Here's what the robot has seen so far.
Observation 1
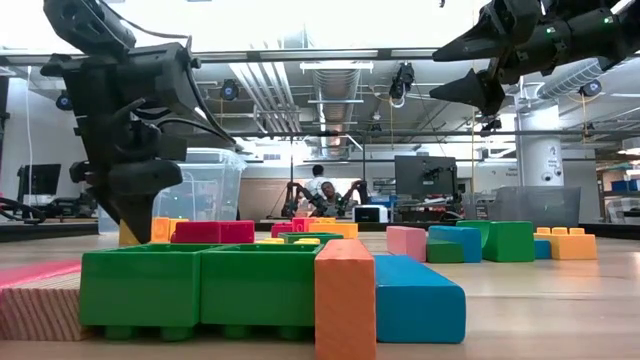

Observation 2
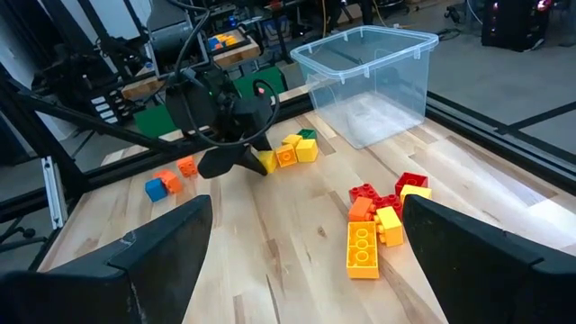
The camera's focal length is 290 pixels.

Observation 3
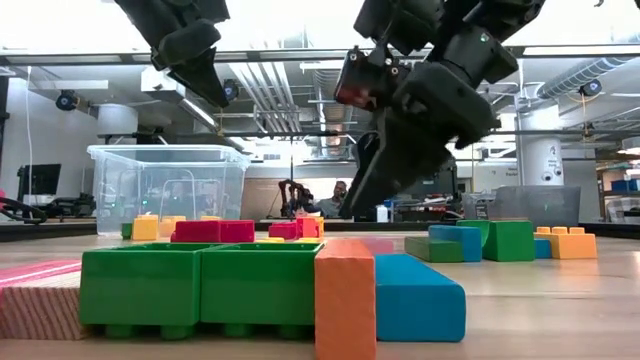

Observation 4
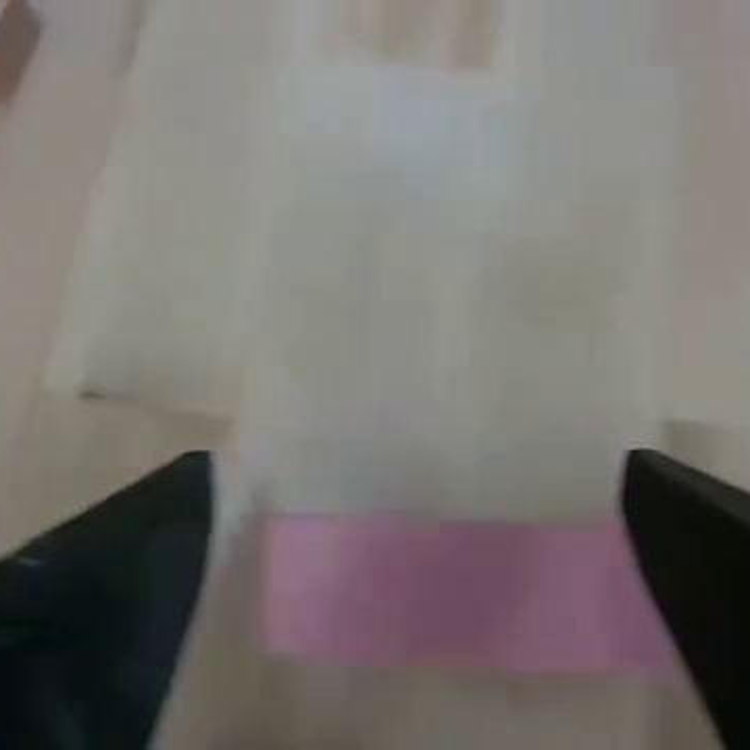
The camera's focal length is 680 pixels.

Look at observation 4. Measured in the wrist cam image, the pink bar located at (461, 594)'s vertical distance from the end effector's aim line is 1.2 inches down.
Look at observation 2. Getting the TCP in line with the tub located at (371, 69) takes 4.4 inches to the right and 1.2 inches up.
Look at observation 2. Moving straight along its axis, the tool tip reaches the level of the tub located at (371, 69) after 13.8 inches.
